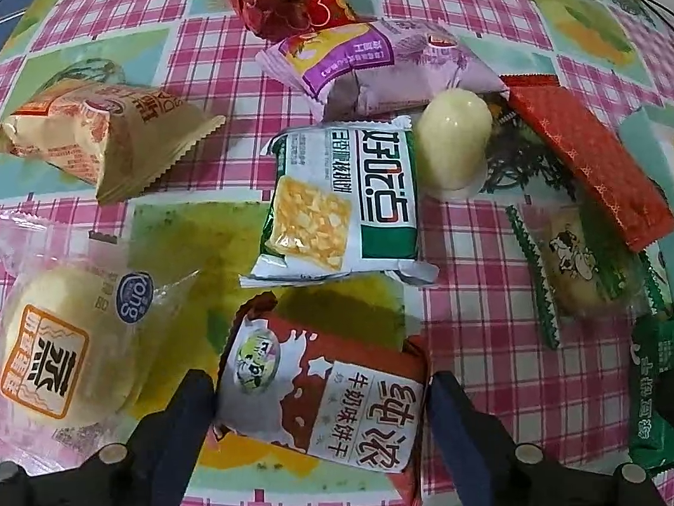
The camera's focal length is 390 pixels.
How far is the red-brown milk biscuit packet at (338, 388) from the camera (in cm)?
11.6
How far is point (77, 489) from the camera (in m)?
0.060
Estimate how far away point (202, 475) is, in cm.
12.8
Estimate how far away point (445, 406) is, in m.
0.098
